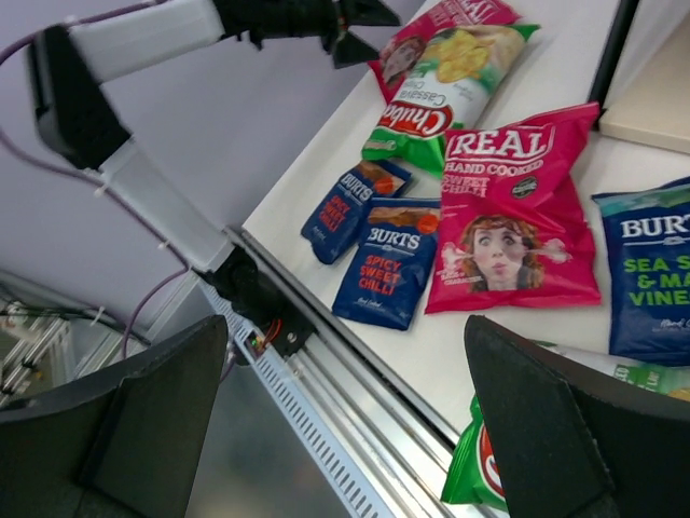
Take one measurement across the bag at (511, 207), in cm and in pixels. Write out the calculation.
True size ≈ 15.4 cm
Opposite edges: (442, 209), (580, 207)
Size in pixels = sqrt((580 - 442)^2 + (209 - 207)^2) = 138 px
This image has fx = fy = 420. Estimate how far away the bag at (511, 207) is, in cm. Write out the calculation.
Depth = focal length * true size / size in pixels = 420 * 15.4 / 138 = 46.9 cm
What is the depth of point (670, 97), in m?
0.465
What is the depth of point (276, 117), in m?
0.883
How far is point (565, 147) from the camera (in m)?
0.478
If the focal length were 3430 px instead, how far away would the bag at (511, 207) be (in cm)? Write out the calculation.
Depth = focal length * true size / size in pixels = 3430 * 15.4 / 138 = 382.8 cm
